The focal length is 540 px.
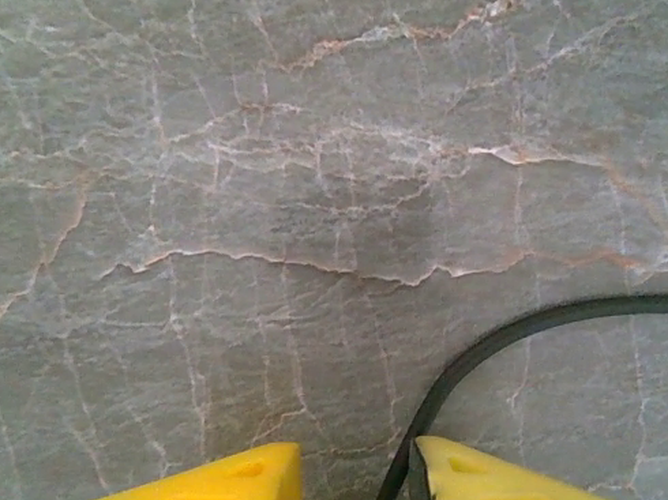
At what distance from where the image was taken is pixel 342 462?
0.317ft

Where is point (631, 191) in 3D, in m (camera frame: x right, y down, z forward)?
(0.053, -0.010, 0.094)

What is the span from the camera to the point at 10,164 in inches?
3.82

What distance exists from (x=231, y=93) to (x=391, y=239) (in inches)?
1.51

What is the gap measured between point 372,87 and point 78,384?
7.6cm

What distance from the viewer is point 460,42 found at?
0.309 feet

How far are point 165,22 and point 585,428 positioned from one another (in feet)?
0.34

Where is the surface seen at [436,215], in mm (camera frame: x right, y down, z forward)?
(18, -6, 95)

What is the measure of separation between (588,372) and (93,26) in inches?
4.24

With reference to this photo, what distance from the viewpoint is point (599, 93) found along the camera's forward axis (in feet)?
0.31

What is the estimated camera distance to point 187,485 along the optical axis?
2.86 inches

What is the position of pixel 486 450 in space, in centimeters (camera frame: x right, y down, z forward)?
(2.8, 3.7, 9.6)

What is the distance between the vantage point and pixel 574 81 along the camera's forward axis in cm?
9.4

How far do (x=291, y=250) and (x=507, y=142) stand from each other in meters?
0.04

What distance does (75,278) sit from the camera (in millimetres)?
97

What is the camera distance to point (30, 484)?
0.322 feet

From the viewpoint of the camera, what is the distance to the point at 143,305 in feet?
0.32

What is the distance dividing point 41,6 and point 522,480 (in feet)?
0.36
